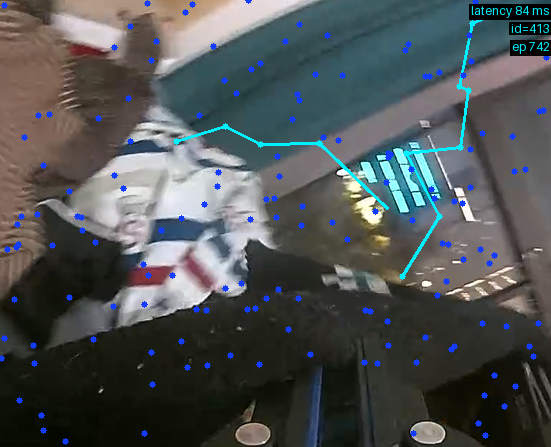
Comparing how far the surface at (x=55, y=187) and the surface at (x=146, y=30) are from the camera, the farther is the surface at (x=146, y=30).
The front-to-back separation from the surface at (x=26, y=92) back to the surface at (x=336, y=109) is 560 mm.
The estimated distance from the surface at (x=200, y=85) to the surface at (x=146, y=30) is 381 mm.
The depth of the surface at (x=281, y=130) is 1162 mm.
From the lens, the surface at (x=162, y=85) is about 1219 mm away.
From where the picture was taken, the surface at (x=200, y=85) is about 1200 mm away.
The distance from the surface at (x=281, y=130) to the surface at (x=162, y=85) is 386 mm.
